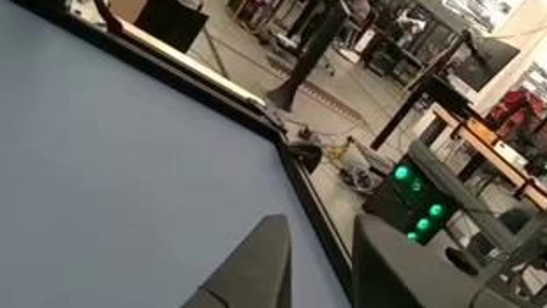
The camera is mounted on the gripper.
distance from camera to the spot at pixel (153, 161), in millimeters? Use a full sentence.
In camera coordinates, the spot at pixel (153, 161) has a depth of 583 millimeters.

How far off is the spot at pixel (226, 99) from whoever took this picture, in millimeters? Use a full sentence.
From where the picture was taken, the spot at pixel (226, 99) is about 912 millimeters away.

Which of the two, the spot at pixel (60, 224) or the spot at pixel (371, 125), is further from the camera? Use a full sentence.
Between the spot at pixel (60, 224) and the spot at pixel (371, 125), the greater distance from the camera belongs to the spot at pixel (371, 125).

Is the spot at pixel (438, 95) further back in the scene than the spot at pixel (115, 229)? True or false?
True

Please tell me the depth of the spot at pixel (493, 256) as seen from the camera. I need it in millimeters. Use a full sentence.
Relative to the camera, the spot at pixel (493, 256) sits at a depth of 3362 millimeters.

